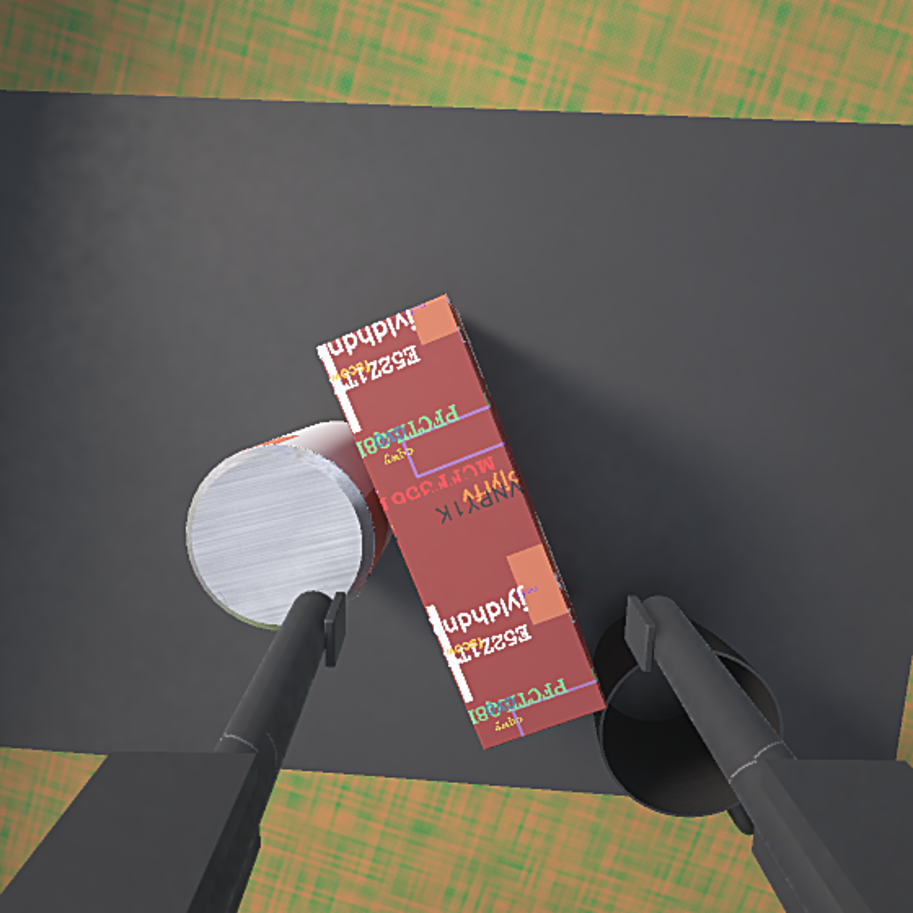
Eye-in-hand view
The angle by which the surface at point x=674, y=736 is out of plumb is 10°.
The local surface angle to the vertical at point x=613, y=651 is 6°.
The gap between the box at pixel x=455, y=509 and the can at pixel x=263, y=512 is 0.5cm.
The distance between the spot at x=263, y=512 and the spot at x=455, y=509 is 7.3cm.
